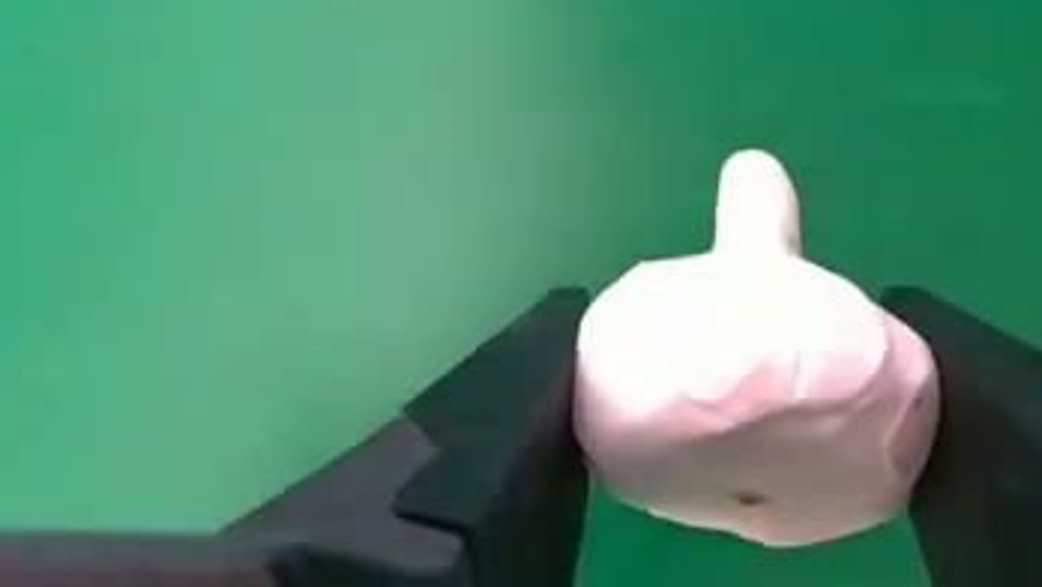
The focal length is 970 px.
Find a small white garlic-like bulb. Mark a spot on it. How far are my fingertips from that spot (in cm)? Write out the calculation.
Where the fingertips would meet: at (741, 351), depth ≈ 11.0 cm
Small white garlic-like bulb: at (750, 384), depth ≈ 8.2 cm
Forward = object depth - fingertip depth = 8.2 - 11.0 = -2.8 cm
Right of the fingertips ≈ -0.2 cm
Down from the fingertips ≈ -0.2 cm
Total distance = √(forward² + right² + down²) = √((-2.8)² + (-0.2)² + (-0.2)²) = 2.8 cm
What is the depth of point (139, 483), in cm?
13.4
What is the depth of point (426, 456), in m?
0.068
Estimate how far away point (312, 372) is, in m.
0.138
